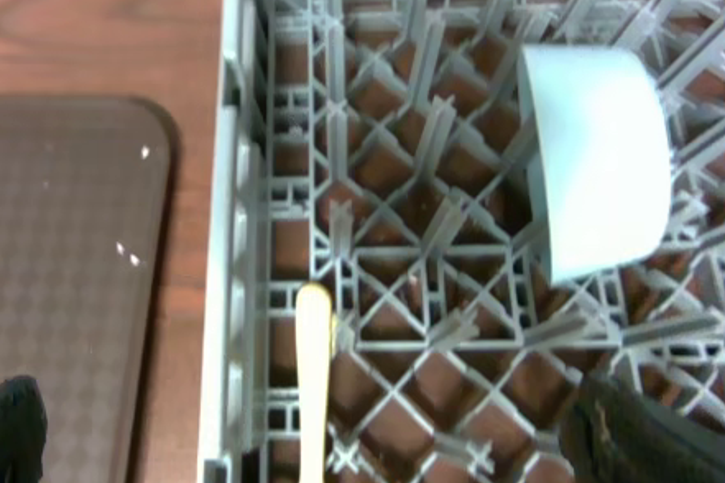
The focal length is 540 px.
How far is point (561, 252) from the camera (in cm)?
23.3
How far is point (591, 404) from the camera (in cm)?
8.4
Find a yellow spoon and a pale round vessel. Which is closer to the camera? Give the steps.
Yellow spoon: pixel (314, 377), depth ~ 28.8 cm
Pale round vessel: pixel (594, 155), depth ~ 21.5 cm
Comparison: 21.5 < 28.8
Answer: pale round vessel
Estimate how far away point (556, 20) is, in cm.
35.5
